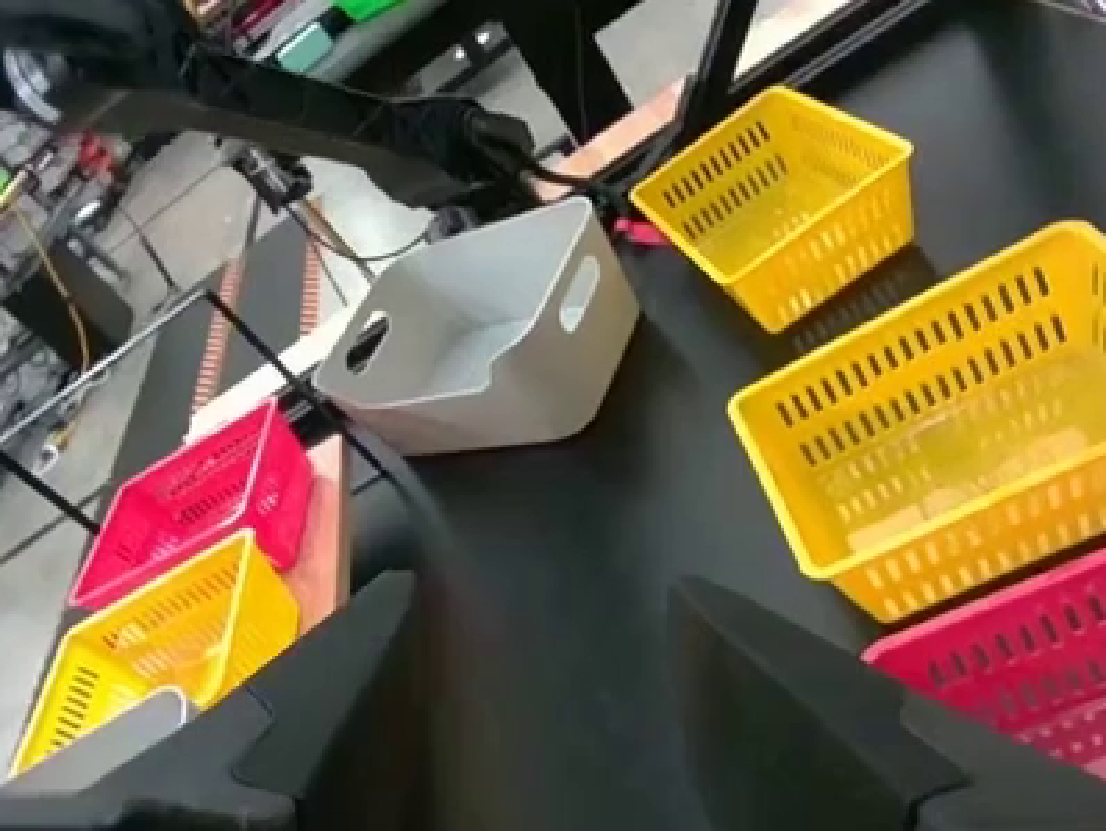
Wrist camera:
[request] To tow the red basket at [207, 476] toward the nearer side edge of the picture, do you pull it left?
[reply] Yes
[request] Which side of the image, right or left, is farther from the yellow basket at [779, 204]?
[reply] Left
